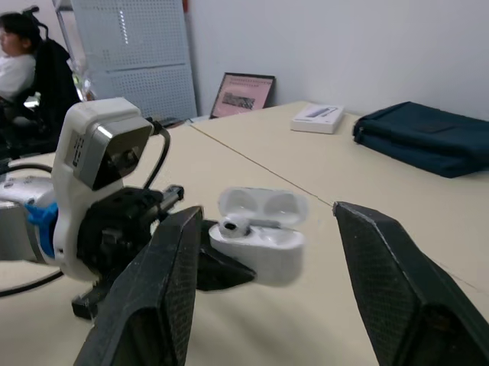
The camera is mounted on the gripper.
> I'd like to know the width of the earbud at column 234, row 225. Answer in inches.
0.6in
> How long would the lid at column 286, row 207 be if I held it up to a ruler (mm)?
42mm
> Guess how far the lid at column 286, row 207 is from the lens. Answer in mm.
135mm
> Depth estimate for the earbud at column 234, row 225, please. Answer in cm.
14.4cm
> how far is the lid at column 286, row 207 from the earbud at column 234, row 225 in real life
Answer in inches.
1.1in
